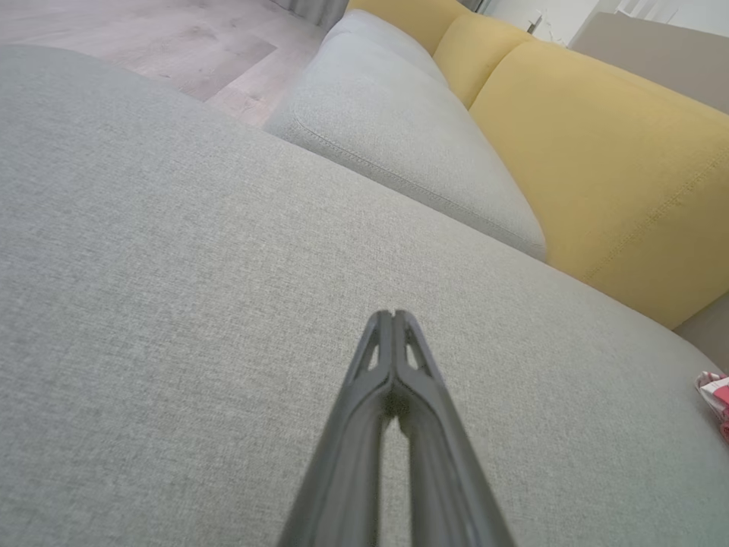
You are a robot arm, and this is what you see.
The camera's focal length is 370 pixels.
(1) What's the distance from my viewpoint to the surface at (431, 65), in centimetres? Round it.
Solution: approximately 184 cm
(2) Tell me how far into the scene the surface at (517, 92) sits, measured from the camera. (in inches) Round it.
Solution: approximately 47 in
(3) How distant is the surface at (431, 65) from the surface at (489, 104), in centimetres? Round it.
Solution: approximately 64 cm
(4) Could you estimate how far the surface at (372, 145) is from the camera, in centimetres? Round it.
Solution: approximately 60 cm
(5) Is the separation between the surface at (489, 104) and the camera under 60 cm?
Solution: no
